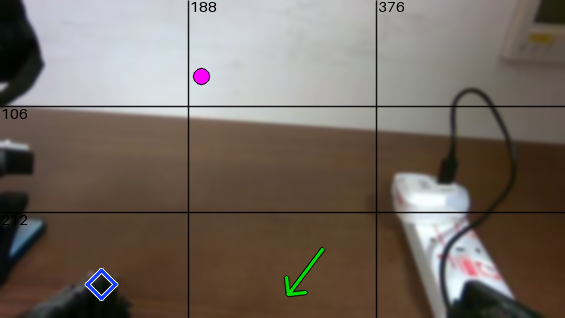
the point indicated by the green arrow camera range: 302 mm.
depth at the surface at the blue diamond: 86 mm.
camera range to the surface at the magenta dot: 595 mm.
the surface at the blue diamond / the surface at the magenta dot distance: 542 mm.
